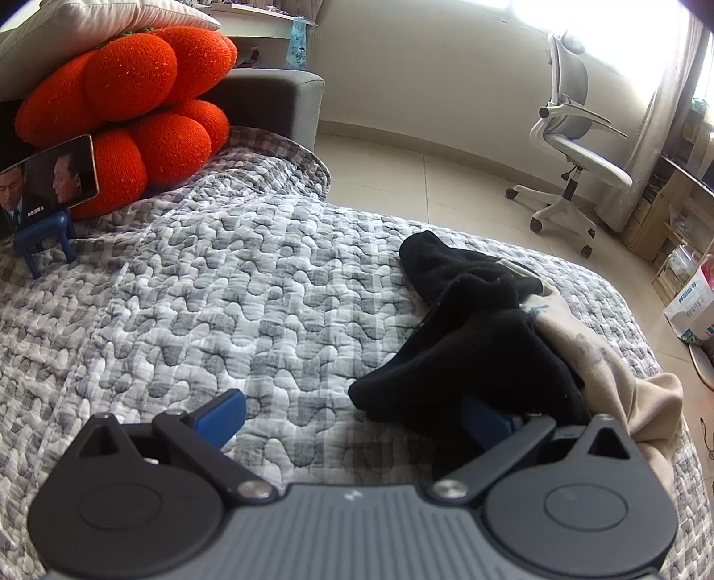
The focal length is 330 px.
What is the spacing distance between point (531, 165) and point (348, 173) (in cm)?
125.7

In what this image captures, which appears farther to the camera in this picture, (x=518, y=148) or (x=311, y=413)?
(x=518, y=148)

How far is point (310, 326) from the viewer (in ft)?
0.81

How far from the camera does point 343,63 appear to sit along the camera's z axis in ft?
5.11

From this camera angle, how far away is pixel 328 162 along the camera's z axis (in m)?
1.54

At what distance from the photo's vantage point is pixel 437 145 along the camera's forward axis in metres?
1.83

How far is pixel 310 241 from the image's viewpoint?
316 millimetres

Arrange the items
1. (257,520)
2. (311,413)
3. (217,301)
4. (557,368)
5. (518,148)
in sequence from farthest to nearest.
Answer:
1. (518,148)
2. (217,301)
3. (311,413)
4. (557,368)
5. (257,520)

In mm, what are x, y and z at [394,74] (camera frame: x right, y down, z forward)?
(249, -1404, 1569)

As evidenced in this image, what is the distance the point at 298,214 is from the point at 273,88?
1.060ft

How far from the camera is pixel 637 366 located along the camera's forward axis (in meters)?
0.27

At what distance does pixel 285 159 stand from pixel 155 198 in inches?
10.42

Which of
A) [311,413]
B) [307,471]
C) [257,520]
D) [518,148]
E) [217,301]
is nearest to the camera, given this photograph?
[257,520]

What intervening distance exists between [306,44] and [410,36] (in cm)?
59.1

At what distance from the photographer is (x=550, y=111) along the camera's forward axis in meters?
1.09

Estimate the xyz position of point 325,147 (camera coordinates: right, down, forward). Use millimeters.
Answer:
(-150, -926, 1689)

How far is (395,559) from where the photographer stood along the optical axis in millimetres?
43

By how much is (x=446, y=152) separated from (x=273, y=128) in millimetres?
1655

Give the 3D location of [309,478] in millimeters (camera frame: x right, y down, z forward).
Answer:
(-23, 91, 167)

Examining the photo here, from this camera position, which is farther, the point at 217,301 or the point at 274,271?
the point at 274,271

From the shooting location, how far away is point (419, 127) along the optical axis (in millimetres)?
1784

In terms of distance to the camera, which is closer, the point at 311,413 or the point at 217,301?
the point at 311,413

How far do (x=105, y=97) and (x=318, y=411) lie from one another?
1.343 feet
